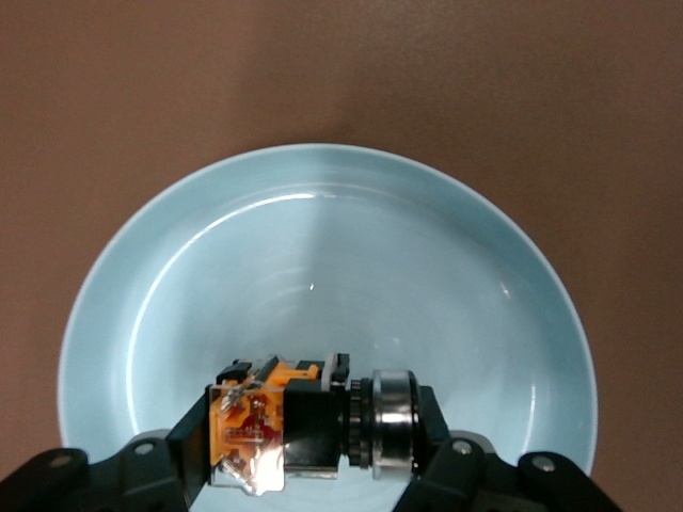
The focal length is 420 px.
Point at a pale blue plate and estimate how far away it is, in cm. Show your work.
Location: (310, 251)
Edges: (78, 298), (574, 310)
Apparent span = √((574 − 78)² + (310 − 298)²) = 496 px
Real span ≈ 16.6 cm
Distance = focal length × real span ÷ apparent span = 420 × 16.6 ÷ 496 = 14.1 cm
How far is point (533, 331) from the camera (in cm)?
14.4
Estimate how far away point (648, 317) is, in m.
0.15
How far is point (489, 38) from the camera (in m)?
0.14
